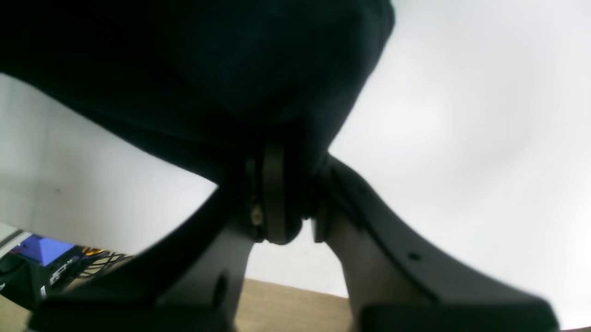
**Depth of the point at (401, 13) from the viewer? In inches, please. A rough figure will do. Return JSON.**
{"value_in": 5}

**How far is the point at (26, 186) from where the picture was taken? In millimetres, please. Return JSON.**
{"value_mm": 148}

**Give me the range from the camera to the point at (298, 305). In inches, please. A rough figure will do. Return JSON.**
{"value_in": 43}

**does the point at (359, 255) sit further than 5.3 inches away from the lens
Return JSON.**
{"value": false}

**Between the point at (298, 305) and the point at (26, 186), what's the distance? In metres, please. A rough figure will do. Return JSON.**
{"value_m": 1.12}

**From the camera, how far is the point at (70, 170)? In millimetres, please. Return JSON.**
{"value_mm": 146}

